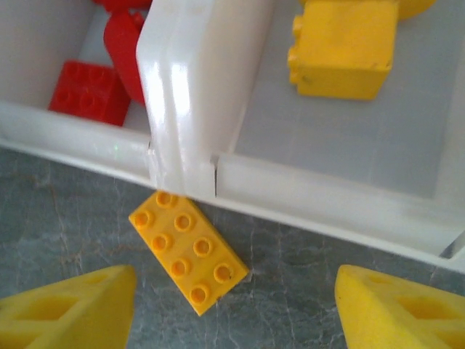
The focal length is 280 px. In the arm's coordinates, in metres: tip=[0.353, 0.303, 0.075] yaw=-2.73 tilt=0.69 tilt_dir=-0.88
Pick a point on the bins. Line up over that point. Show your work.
Bins: at (327, 197)
Going straight down, the gripper lands at: (259, 261)
Offset right in the picture ≈ 0.031 m
Offset up in the picture ≈ 0.027 m
Picture right, in the arm's axes = (cos(yaw), sin(yaw)) = (cos(-2.73), sin(-2.73)) = (-0.916, -0.400)
Picture up, in the arm's axes = (-sin(yaw), cos(yaw)) = (0.400, -0.916)
Move = offset right · picture right + offset up · picture up = 0.031 · (-0.916, -0.400) + 0.027 · (0.400, -0.916) = (-0.018, -0.037) m
New position = tip + move = (0.353, 0.303) + (-0.018, -0.037) = (0.335, 0.266) m
Length of the move = √((-0.018)² + (-0.037)²) = 0.041 m
Already lined up (within 0.02 m)? 0.041 ≥ 0.02, so no
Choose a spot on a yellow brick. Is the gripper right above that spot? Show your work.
Yellow brick: at (189, 251)
Going straight down, the gripper lands at: (259, 261)
Offset right in the picture ≈ -0.034 m
Offset up in the picture ≈ 0.005 m
Picture right, in the arm's axes = (cos(yaw), sin(yaw)) = (cos(-2.73), sin(-2.73)) = (-0.916, -0.400)
Picture up, in the arm's axes = (-sin(yaw), cos(yaw)) = (0.400, -0.916)
Move = offset right · picture right + offset up · picture up = -0.034 · (-0.916, -0.400) + 0.005 · (0.400, -0.916) = (0.033, 0.009) m
New position = tip + move = (0.353, 0.303) + (0.033, 0.009) = (0.386, 0.312) m
Length of the move = √(0.033² + 0.009²) = 0.034 m
Lined up (within 0.02 m)? 0.034 ≥ 0.02, so no
